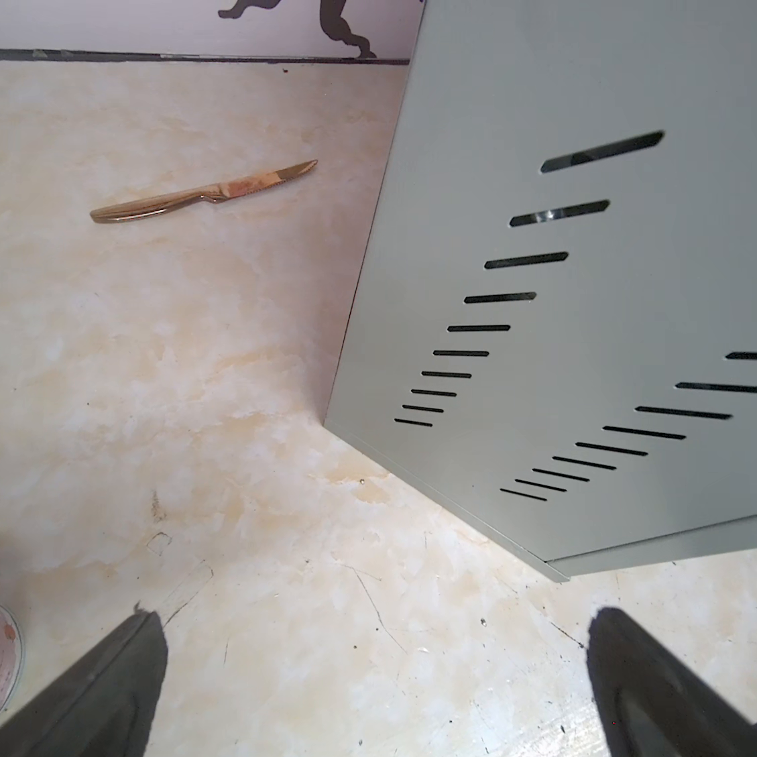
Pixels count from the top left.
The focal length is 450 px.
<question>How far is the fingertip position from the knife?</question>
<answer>420 millimetres</answer>
